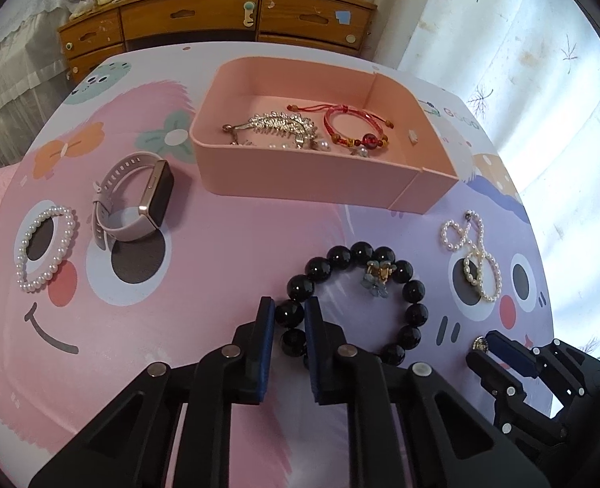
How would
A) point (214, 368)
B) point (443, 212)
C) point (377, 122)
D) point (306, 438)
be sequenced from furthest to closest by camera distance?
point (377, 122), point (443, 212), point (306, 438), point (214, 368)

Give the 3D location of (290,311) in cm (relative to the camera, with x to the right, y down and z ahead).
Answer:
(-0.5, 3.6, 12.6)

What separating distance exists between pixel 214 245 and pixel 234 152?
0.057 meters

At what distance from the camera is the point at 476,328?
152 mm

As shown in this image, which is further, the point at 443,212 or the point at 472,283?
the point at 443,212

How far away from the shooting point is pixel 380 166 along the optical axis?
0.444 ft

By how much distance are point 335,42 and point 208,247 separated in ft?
2.634

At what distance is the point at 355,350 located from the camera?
0.259 feet

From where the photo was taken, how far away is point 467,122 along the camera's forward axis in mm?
297

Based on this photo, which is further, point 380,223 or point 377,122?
point 377,122

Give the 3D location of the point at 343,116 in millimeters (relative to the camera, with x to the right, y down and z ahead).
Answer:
(44, -124, 216)

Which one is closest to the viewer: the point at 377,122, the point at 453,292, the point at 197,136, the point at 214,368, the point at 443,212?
the point at 214,368

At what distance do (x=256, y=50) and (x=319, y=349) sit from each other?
36.6 centimetres

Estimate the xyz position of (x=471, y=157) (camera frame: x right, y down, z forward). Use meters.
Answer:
(0.224, -0.109, 0.248)

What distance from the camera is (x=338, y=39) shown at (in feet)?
1.889

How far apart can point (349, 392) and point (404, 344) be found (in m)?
0.081

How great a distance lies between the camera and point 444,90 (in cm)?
33.9

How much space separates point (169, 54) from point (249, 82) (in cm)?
19.4

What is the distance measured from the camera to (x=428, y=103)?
285 millimetres

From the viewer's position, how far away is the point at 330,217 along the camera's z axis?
0.168m

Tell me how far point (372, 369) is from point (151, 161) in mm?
185

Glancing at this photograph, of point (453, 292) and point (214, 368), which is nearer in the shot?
point (214, 368)

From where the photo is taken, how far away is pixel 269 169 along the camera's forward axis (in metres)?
0.138
